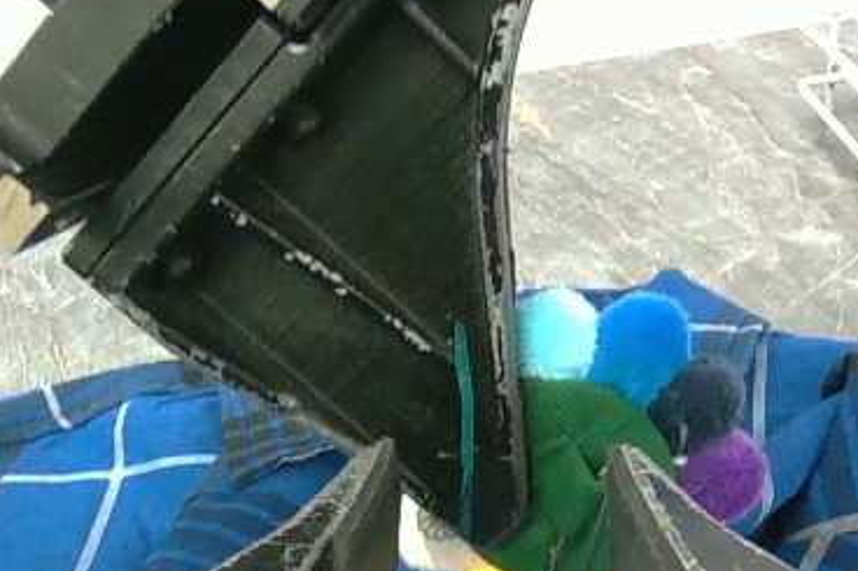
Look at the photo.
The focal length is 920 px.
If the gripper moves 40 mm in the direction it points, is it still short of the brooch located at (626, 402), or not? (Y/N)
N
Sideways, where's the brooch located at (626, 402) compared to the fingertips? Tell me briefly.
From here, 21 mm to the right.
